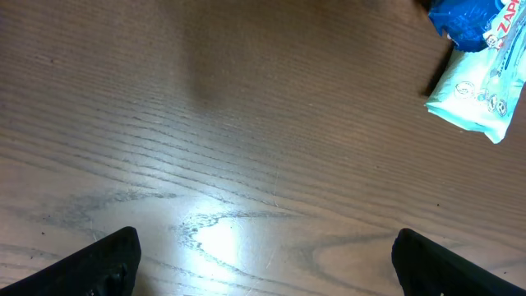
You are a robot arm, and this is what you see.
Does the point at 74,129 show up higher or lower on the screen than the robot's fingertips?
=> higher
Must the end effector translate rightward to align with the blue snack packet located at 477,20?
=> yes
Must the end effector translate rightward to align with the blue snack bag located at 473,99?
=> yes
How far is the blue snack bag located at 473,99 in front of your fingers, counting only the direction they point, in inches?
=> 5.3
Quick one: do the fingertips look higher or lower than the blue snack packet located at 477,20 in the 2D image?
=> lower
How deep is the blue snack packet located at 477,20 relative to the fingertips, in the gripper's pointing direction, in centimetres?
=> 13.6
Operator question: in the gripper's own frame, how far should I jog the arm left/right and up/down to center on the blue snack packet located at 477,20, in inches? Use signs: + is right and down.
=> (5.9, -2.8)
